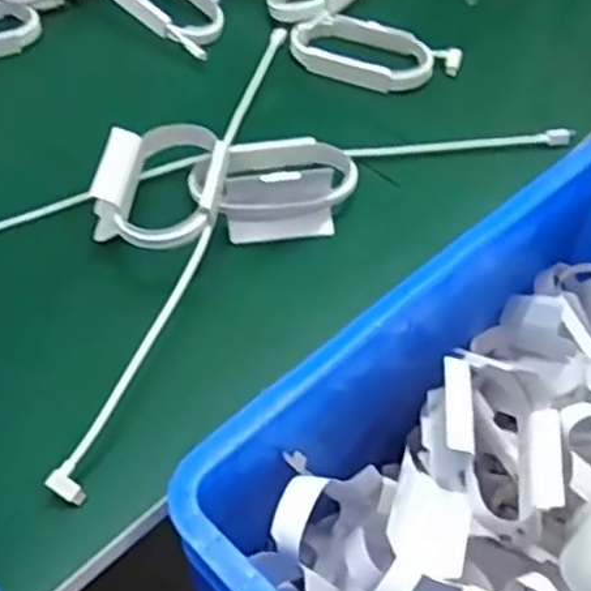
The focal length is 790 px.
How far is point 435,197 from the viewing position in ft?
2.192

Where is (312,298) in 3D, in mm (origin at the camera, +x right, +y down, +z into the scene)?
(13, 2, 617)

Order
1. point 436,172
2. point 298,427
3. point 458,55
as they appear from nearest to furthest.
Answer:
point 298,427 < point 436,172 < point 458,55

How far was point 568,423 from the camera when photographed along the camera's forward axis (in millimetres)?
576

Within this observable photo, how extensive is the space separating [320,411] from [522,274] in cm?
25.8

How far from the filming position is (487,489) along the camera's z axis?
673 millimetres

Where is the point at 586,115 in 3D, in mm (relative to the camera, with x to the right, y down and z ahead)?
(259, -160, 717)

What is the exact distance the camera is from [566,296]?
0.678m

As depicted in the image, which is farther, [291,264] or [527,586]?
[291,264]

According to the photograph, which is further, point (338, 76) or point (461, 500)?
point (338, 76)

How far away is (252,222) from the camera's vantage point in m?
0.609

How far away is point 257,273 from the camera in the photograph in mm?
612

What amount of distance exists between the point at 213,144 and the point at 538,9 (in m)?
0.414

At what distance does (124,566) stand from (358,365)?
709 millimetres

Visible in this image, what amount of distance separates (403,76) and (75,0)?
341 millimetres

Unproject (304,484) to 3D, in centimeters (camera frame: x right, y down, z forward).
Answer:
(0.6, 11.5, 47.8)

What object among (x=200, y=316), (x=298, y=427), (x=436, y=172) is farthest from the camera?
(x=436, y=172)

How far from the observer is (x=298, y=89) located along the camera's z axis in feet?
2.452

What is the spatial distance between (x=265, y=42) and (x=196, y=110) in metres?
0.107

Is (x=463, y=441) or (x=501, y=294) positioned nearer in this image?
(x=463, y=441)

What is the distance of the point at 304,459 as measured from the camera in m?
0.556

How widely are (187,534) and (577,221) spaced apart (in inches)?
17.85

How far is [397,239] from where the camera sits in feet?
2.125
